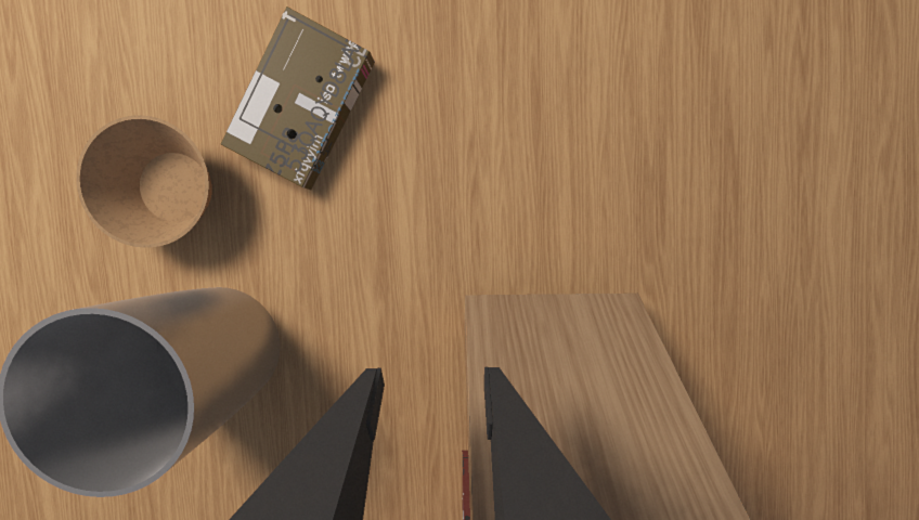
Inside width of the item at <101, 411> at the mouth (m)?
0.08

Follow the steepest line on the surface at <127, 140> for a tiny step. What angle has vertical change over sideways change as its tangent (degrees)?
61

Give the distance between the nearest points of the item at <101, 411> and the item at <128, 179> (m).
0.03

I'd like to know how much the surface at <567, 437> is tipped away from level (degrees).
52

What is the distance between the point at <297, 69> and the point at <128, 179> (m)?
0.14

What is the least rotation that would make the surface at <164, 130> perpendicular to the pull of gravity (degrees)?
61

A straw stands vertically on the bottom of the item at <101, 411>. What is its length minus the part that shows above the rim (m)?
0.09

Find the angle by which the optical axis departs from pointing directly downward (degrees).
4

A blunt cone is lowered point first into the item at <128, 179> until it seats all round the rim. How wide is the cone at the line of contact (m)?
0.08

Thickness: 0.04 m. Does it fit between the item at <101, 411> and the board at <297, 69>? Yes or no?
Yes.

